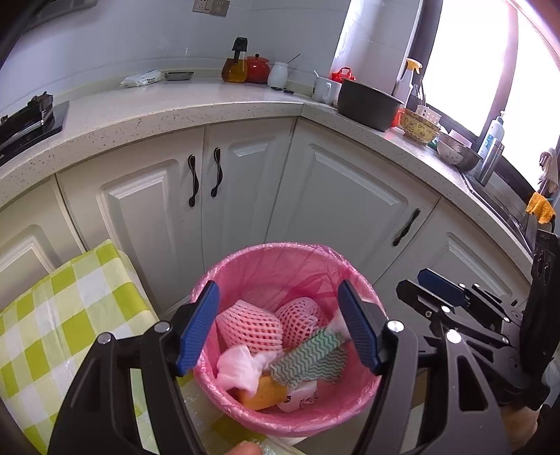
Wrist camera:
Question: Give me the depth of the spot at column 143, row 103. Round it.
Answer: 0.29m.

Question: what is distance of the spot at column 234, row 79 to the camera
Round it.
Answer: It's 0.63m away.

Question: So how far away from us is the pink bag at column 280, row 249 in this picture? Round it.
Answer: Estimated at 0.30m.

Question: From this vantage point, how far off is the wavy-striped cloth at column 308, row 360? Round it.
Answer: The depth is 0.24m.

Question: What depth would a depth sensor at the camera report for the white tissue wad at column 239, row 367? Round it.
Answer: The white tissue wad at column 239, row 367 sits about 0.20m away.

